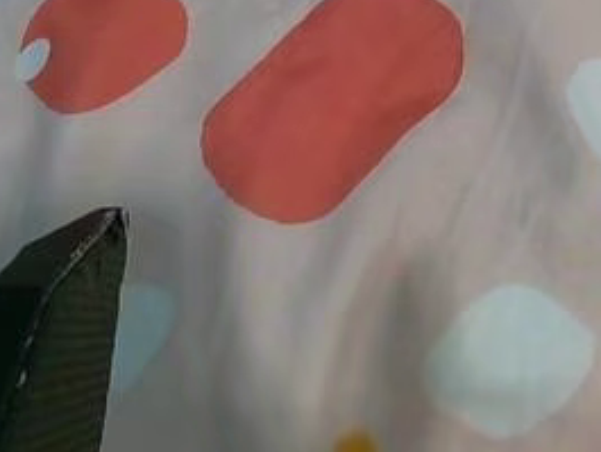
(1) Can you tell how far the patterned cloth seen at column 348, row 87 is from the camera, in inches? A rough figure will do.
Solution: approximately 9 in
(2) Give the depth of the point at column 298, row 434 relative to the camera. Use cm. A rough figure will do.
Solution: approximately 21 cm
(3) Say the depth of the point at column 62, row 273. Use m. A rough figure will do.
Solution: approximately 0.09 m
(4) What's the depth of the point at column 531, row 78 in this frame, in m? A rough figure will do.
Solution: approximately 0.23 m
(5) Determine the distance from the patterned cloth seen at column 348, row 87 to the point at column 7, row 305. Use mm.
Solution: approximately 153 mm
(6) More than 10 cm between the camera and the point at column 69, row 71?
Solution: yes
